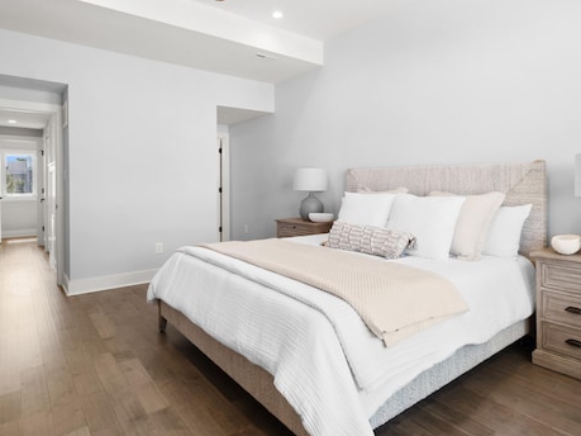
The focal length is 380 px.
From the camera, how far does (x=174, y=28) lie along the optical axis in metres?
3.47

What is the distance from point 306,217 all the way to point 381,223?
1530mm

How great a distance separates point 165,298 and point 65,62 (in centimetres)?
284

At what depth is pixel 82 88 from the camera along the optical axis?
403 cm

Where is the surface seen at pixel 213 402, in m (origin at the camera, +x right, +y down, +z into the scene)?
(-0.39, 0.95, 2.04)

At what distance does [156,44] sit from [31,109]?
1.58 metres

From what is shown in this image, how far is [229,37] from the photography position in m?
3.73

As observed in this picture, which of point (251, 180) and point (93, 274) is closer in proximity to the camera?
point (93, 274)

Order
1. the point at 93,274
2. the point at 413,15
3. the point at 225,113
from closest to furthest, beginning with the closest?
the point at 413,15, the point at 93,274, the point at 225,113

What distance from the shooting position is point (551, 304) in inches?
86.9

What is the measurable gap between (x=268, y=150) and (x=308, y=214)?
1.61 metres

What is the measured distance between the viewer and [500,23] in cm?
275

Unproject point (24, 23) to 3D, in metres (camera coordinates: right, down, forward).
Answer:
(-2.37, -1.75, 3.47)

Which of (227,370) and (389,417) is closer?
(389,417)

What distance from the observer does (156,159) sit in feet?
14.9

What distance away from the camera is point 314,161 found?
473 centimetres

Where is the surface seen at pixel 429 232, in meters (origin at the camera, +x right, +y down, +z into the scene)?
(0.95, 0.10, 2.51)

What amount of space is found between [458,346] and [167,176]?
3.80 meters

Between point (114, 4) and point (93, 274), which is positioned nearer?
point (114, 4)

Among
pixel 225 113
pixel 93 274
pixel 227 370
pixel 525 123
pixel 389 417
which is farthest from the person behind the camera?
pixel 225 113

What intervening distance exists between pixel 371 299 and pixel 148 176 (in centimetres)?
363

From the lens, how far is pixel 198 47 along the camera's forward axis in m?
3.95

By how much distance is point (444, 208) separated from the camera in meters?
2.56
